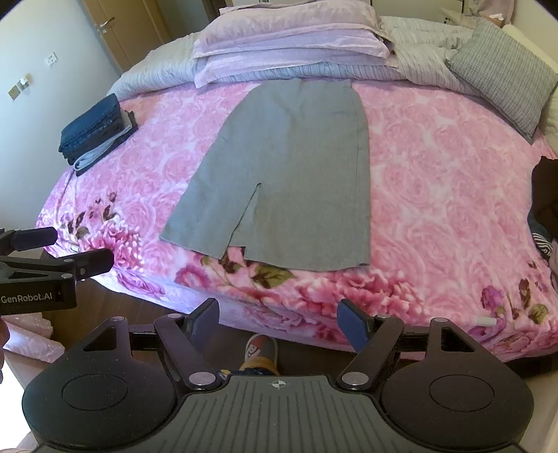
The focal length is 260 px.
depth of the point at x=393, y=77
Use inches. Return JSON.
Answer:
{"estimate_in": 29.1}
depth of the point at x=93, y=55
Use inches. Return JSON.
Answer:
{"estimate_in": 57.3}
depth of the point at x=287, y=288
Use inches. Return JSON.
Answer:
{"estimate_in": 18.8}
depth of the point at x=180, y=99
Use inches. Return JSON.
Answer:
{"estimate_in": 37.2}
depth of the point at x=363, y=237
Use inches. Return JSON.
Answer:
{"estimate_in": 19.3}
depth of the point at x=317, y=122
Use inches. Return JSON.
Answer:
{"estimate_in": 27.3}
